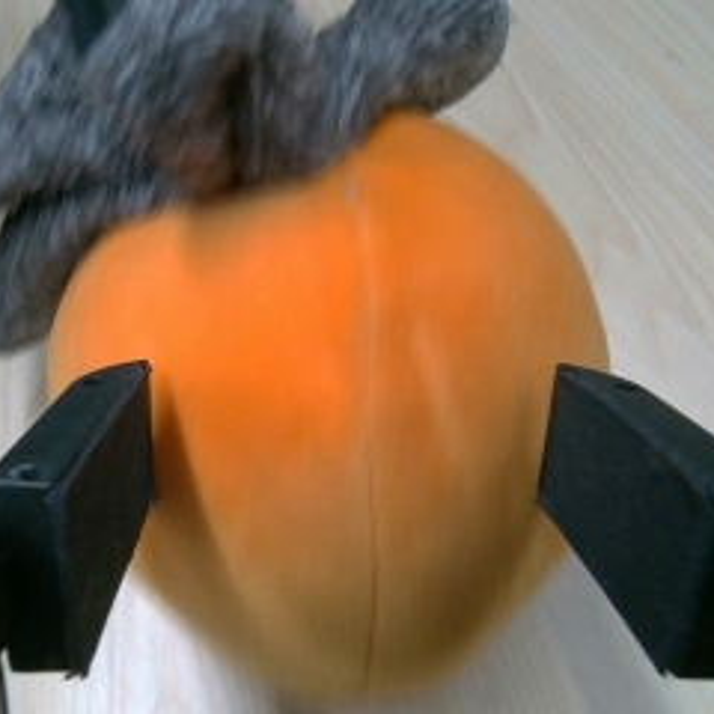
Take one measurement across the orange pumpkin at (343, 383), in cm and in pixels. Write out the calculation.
Actual span ≈ 8.7 cm
Endpoints: (252, 194), (472, 650)
Apparent span = √((472 - 252)² + (650 - 194)²) = 506 px
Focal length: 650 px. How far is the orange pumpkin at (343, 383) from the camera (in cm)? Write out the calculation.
Distance = focal length · actual span / apparent span = 650 · 8.7 / 506 = 11.2 cm
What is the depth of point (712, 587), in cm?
6.6
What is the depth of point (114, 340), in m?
0.11
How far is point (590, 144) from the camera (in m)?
0.28
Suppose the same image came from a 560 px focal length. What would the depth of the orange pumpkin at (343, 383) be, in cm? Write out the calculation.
Distance = focal length · actual span / apparent span = 560 · 8.7 / 506 = 9.6 cm
